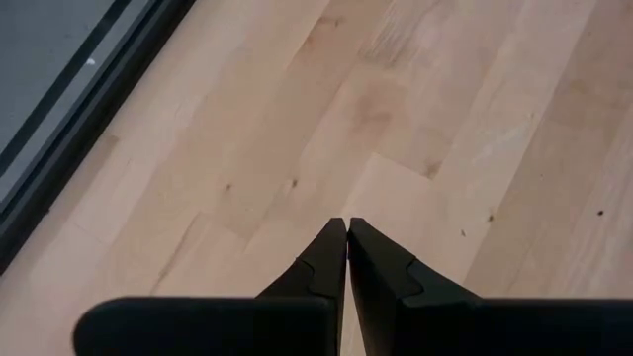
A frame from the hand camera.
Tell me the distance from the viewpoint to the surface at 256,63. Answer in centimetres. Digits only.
26.6

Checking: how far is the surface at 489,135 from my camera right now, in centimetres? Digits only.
22.9

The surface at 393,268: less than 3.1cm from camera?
nope

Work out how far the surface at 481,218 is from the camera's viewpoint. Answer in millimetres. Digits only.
217

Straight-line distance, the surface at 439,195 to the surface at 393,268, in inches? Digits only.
6.6

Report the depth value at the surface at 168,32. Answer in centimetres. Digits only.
28.1

